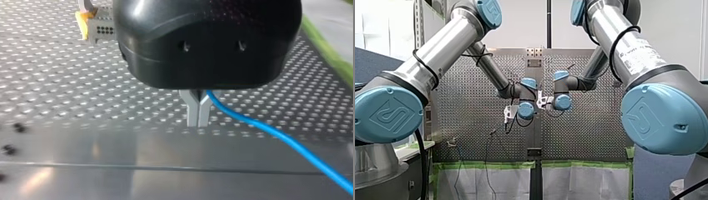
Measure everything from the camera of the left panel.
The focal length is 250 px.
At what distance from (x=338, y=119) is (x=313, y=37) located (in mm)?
279

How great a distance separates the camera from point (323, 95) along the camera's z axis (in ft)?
1.381

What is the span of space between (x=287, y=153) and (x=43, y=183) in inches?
10.81

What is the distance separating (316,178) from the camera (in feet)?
0.970

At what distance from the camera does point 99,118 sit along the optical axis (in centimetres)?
30.8

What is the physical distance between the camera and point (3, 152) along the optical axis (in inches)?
10.04

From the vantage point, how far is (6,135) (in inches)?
10.60

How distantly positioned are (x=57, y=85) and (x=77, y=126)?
0.259ft

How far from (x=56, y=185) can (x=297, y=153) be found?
0.276 metres

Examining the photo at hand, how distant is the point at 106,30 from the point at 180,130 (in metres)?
0.143

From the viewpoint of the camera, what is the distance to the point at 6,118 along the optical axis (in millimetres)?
286

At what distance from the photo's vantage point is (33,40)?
39.9 cm

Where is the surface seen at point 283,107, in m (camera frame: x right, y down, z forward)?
(0.157, -0.001, 0.382)

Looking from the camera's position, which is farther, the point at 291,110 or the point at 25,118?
the point at 291,110

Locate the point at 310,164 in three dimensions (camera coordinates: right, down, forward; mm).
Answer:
(160, 69, 310)

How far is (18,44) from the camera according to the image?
15.14 inches

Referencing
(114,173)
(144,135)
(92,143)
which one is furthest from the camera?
(144,135)

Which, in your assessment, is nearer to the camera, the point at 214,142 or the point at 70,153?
the point at 70,153

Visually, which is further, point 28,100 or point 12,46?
point 12,46

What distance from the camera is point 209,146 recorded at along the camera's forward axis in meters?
0.303

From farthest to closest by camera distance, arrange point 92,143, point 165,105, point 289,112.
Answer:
1. point 289,112
2. point 165,105
3. point 92,143

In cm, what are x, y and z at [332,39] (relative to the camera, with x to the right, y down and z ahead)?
(36.3, -16.4, 60.1)

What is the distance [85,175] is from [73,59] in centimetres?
20.1
